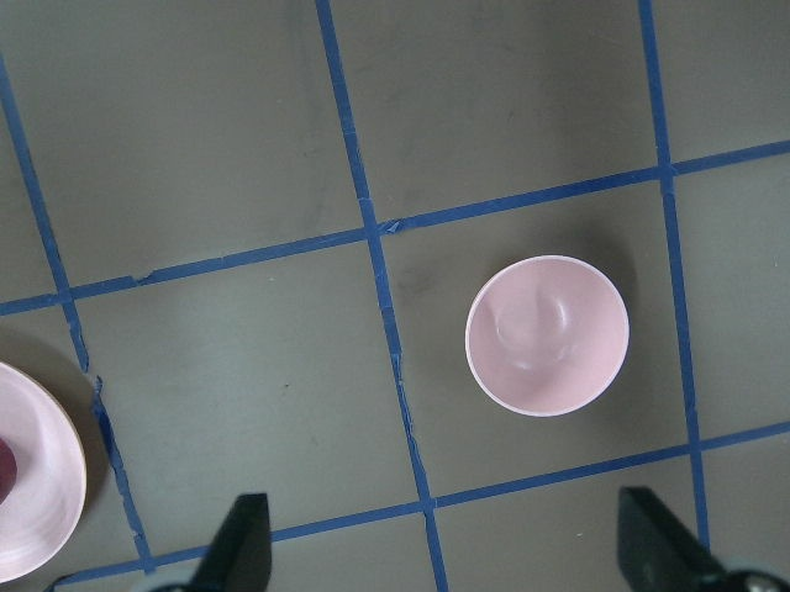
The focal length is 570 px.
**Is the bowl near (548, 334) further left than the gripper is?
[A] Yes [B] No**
[B] No

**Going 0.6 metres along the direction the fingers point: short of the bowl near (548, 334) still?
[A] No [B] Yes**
[A] No

